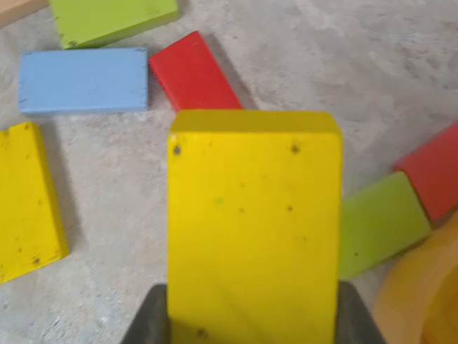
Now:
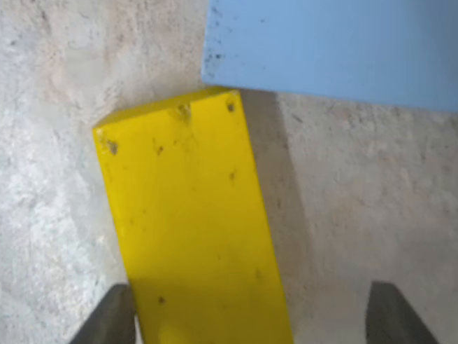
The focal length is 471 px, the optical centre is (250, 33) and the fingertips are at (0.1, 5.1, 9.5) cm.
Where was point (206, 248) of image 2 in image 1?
[15, 192]
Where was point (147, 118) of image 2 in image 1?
out of view
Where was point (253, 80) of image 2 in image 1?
[39, 108]
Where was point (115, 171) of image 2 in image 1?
out of view
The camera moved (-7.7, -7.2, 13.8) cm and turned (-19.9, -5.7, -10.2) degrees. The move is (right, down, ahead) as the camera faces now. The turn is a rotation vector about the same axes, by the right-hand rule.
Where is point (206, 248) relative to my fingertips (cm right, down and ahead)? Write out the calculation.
Same point in image 1: (15, 192)
Lens distortion: small
Without the rotation = (15, 192) rotated by (19.9, 5.7, 10.2) degrees = (70, -16)
Shift in y = -16 - 248 = -264 px
Pixels from centre = -16 - 33 = -49 px
Depth = (focal length * move down - pixels from centre * move ahead) / shift = (471 * (-7.2) - (-49) * 13.8) / (-264) = (-3391.2 - (-676.2)) / (-264) = -2715 / (-264) = 10.3 cm
Right of the camera ~ -1.0 cm
Down from the camera ~ 4.4 cm
Offset = (right, down, depth) - fingertips = (-1.0, 4.4, 10.3) - (0.1, 5.1, 9.5) = (-1.1, -0.7, 0.8) cm
Between the fingers? maybe
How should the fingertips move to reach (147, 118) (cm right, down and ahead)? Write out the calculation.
Same point in image 1: out of view, so can't triangulate
Depth by eye ~ 9.3 cm
Right of the camera = (x - centre x) * depth / focal length = (147 - 250) * 9.3 / 471 = -2.0 cm
Down from the camera = (y - centre y) * depth / focal length = (118 - 33) * 9.3 / 471 = 1.7 cm
Offset = (right, down, depth) - fingertips = (-2.0, 1.7, 9.3) - (0.1, 5.1, 9.5) = (-2.1, -3.4, -0.2) cm
Between the fingers? no
